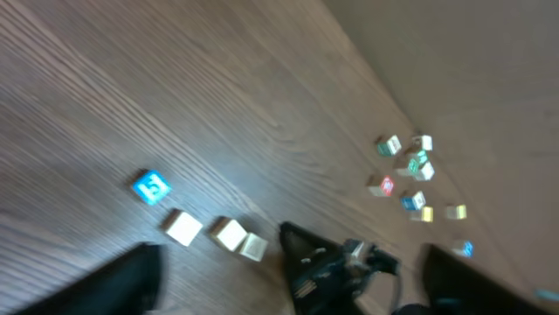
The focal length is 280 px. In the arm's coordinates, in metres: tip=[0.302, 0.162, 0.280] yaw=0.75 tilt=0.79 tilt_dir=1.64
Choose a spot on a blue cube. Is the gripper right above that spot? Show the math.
Blue cube: at (152, 188)
Spot straight below the gripper: (148, 210)
Offset right in the image ≈ -0.001 m
Offset up in the image ≈ 0.025 m
Image right, in the arm's axes = (cos(yaw), sin(yaw)) = (cos(0.75), sin(0.75)) = (0.732, 0.682)
Image up, in the arm's axes = (-sin(yaw), cos(yaw)) = (-0.682, 0.732)
Move = offset right * image right + offset up * image up = -0.001 * (0.732, 0.682) + 0.025 * (-0.682, 0.732) = (-0.018, 0.018) m
New position = tip + move = (0.302, 0.162) + (-0.018, 0.018) = (0.284, 0.180) m
Length of the move = sqrt((-0.018)^2 + 0.018^2) = 0.025 m
Lined up (within 0.02 m)? 0.025 >= 0.02, so no
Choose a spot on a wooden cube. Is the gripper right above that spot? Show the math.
Wooden cube: at (228, 233)
Spot straight below the gripper: (148, 210)
Offset right in the image ≈ 0.091 m
Offset up in the image ≈ -0.027 m
Image right, in the arm's axes = (cos(yaw), sin(yaw)) = (cos(0.75), sin(0.75)) = (0.732, 0.682)
Image up, in the arm's axes = (-sin(yaw), cos(yaw)) = (-0.682, 0.732)
Move = offset right * image right + offset up * image up = 0.091 * (0.732, 0.682) + (-0.027) * (-0.682, 0.732) = (0.085, 0.042) m
New position = tip + move = (0.302, 0.162) + (0.085, 0.042) = (0.387, 0.204) m
Length of the move = sqrt(0.085^2 + 0.042^2) = 0.095 m
Lined up (within 0.02 m)? 0.095 >= 0.02, so no
